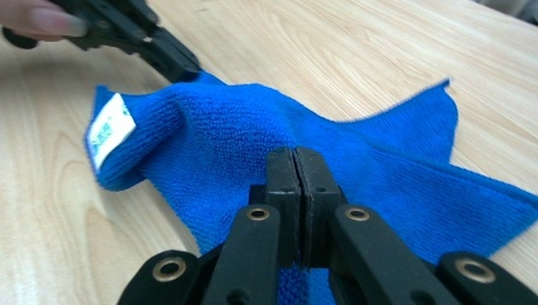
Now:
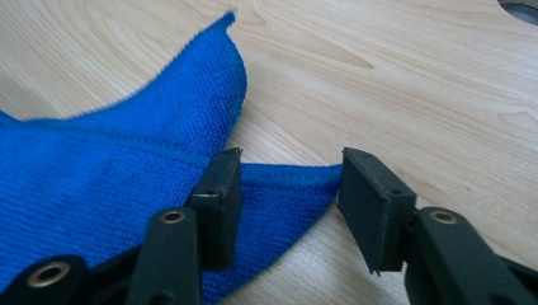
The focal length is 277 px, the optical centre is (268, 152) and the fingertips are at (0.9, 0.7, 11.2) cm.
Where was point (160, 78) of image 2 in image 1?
[394, 110]
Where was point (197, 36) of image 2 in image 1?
[426, 89]
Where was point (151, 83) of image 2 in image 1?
[387, 111]
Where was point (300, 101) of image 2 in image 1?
[490, 153]
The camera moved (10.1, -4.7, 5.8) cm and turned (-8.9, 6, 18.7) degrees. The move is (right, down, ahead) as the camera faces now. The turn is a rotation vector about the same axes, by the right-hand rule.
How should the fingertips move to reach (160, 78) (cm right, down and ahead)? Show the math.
Same point in image 1: (394, 110)
Lens distortion: small
With the camera's turn undone = (394, 110) rotated by (8.9, -6, -18.7) degrees = (339, 33)
Disparity in x = 339 - 160 = 179 px
Pixels from centre = 339 - 268 = 71 px
Depth = (focal length * move right - pixels from centre * move ahead) / disparity = (277 * 10.1 - 71 * 5.8) / 179 = (2797.7 - 411.8) / 179 = 2385.9 / 179 = 13.3 cm
Right of the camera = (x - centre x) * depth / focal length = (160 - 268) * 13.3 / 277 = -5.2 cm
Down from the camera = (y - centre y) * depth / focal length = (78 - 152) * 13.3 / 277 = -3.6 cm
From the fingertips = (right, down, depth) - fingertips = (-5.2, -3.6, 13.3) - (0.9, 0.7, 11.2) = (-6.1, -4.3, 2.1) cm
Is that point where the fingertips would close? no
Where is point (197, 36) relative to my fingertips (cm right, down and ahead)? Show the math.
Same point in image 1: (426, 89)
Lens distortion: small
With the camera's turn undone = (426, 89) rotated by (8.9, -6, -18.7) degrees = (363, 2)
Disparity in x = 363 - 197 = 166 px
Pixels from centre = 363 - 268 = 95 px
Depth = (focal length * move right - pixels from centre * move ahead) / disparity = (277 * 10.1 - 95 * 5.8) / 166 = (2797.7 - 551) / 166 = 2246.7 / 166 = 13.5 cm
Right of the camera = (x - centre x) * depth / focal length = (197 - 268) * 13.5 / 277 = -3.5 cm
Down from the camera = (y - centre y) * depth / focal length = (36 - 152) * 13.5 / 277 = -5.7 cm
From the fingertips = (right, down, depth) - fingertips = (-3.5, -5.7, 13.5) - (0.9, 0.7, 11.2) = (-4.4, -6.4, 2.3) cm
Is that point where the fingertips would close? no
